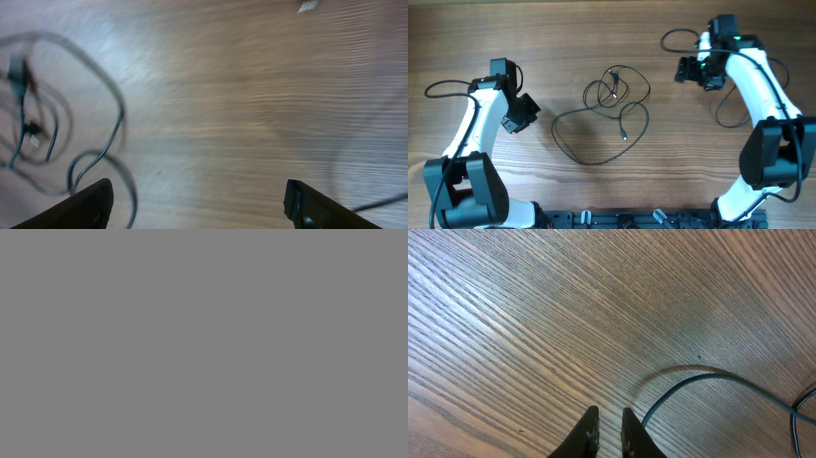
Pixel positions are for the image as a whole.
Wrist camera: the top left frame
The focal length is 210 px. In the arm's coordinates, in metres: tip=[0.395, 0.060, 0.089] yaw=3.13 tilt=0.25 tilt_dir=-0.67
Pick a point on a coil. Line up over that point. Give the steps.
Coil: at (55, 130)
Going straight down, the gripper lands at: (224, 122)
Offset right in the picture ≈ -0.197 m
Offset up in the picture ≈ -0.025 m
Picture right, in the arm's axes = (cos(yaw), sin(yaw)) = (cos(3.13), sin(3.13)) = (-1.000, 0.012)
Picture up, in the arm's axes = (-sin(yaw), cos(yaw)) = (-0.012, -1.000)
Move = offset right × picture right + offset up × picture up = -0.197 × (-1.000, 0.012) + (-0.025) × (-0.012, -1.000) = (0.197, 0.023) m
Goal = tip + move = (0.395, 0.060) + (0.197, 0.023) = (0.592, 0.083) m
Distance to move = √(0.197² + 0.023²) = 0.198 m
Lined up before moving (within 0.02 m)? 0.198 ≥ 0.02, so no
